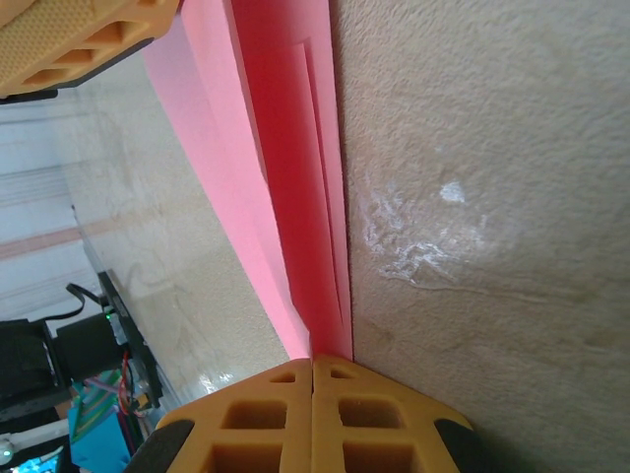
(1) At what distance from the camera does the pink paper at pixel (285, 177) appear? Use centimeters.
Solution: 8.2
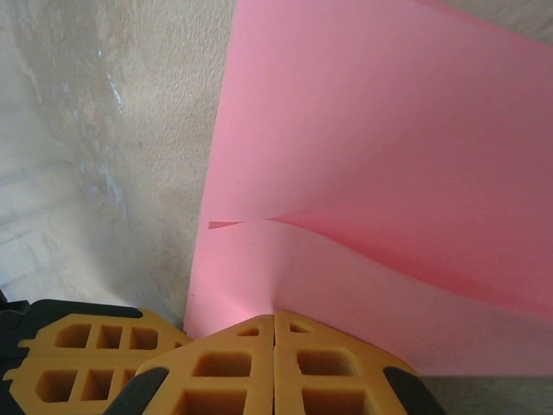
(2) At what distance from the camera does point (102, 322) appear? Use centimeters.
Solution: 12.9
